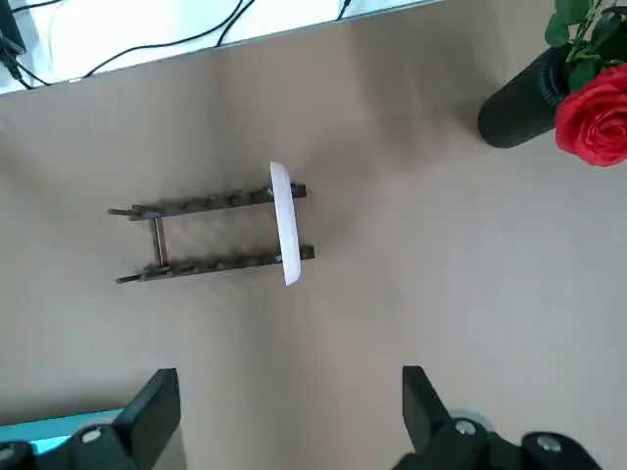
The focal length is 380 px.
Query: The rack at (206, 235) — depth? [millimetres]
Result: 664 millimetres
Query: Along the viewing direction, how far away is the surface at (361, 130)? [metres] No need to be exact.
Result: 0.66 metres
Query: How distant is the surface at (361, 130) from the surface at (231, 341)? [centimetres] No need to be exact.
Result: 43 centimetres
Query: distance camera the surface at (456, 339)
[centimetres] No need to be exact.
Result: 65 centimetres
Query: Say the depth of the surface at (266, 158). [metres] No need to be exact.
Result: 0.66 metres
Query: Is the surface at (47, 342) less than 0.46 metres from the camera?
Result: no
